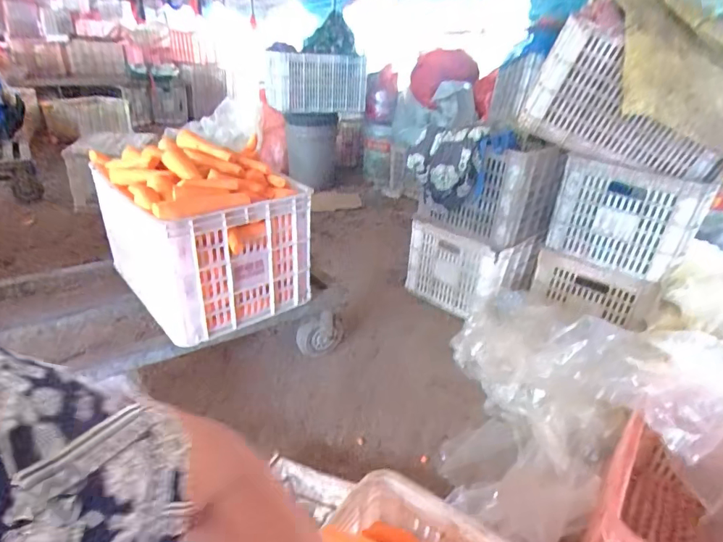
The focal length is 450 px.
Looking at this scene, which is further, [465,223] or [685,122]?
[465,223]

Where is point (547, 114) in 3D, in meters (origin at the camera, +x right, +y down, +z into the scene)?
(0.496, -0.418, 1.197)

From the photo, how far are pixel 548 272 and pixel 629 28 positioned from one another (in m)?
0.63

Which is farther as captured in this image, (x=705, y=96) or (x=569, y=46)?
(x=569, y=46)

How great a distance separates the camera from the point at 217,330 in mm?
955

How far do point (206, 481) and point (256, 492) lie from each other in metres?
0.04

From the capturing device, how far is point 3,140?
211.5cm

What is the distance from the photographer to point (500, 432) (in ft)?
3.43

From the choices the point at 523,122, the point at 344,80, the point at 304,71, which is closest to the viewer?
the point at 523,122

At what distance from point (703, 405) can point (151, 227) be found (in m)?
1.07

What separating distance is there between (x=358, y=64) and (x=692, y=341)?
1.88m

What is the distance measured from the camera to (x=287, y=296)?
1.07 meters

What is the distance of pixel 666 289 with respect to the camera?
111.2 centimetres

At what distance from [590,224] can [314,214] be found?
4.115ft

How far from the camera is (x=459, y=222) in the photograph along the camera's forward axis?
1364 mm

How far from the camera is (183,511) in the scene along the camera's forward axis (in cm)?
30.4

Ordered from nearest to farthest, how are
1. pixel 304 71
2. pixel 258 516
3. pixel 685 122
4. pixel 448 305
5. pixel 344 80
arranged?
pixel 258 516 → pixel 685 122 → pixel 448 305 → pixel 304 71 → pixel 344 80

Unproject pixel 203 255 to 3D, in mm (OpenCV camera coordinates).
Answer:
(-303, -30, 860)

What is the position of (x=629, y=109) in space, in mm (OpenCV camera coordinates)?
(631, -381, 1056)

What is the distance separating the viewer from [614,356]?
2.917 feet

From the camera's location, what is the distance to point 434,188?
50.12 inches

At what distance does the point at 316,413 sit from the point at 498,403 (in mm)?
444
